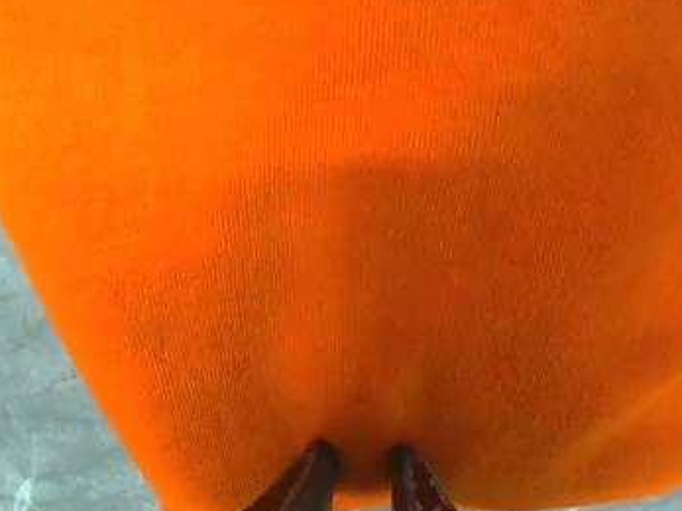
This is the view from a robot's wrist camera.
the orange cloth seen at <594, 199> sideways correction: right: 3.6 cm
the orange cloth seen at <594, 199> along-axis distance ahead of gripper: 1.1 cm
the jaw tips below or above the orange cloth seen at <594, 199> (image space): below
